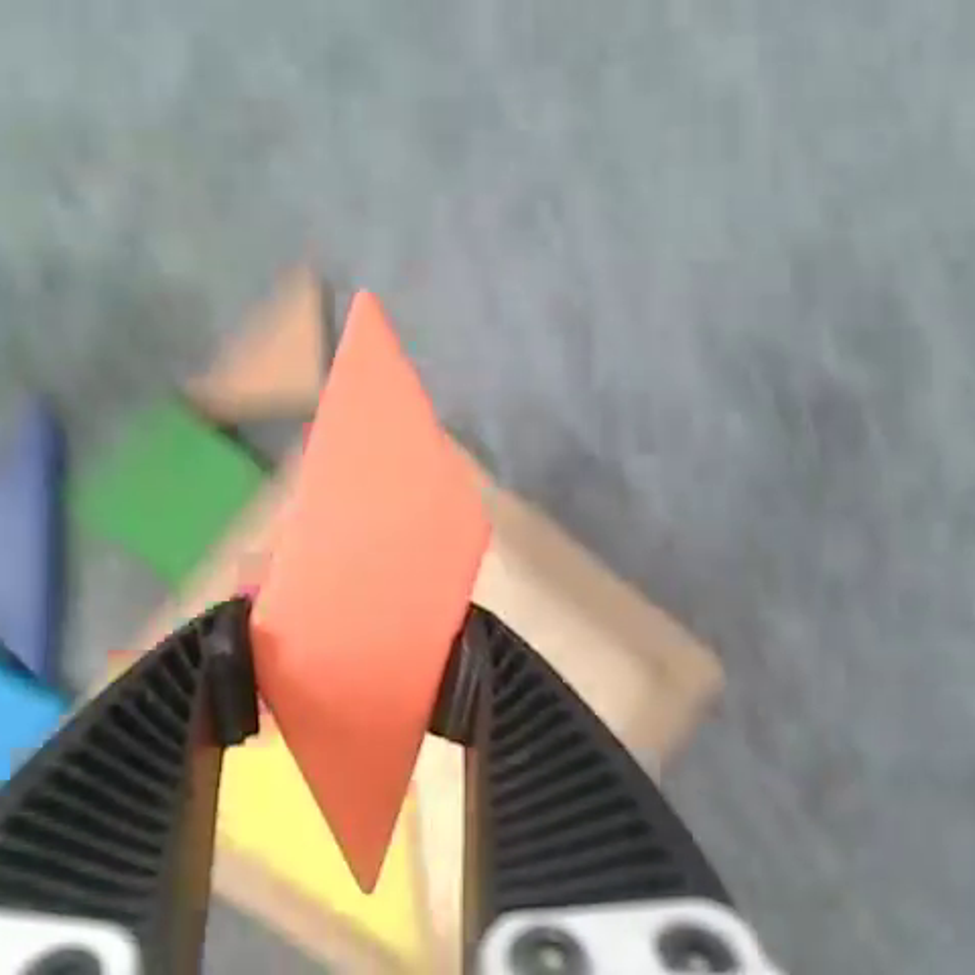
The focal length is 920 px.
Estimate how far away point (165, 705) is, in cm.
10.3
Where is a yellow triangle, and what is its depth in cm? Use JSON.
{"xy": [271, 821], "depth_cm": 22.4}
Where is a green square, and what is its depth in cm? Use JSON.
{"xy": [161, 496], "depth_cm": 21.9}
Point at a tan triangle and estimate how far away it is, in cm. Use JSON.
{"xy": [267, 374], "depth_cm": 22.8}
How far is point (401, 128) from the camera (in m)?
0.240
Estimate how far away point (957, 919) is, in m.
0.261
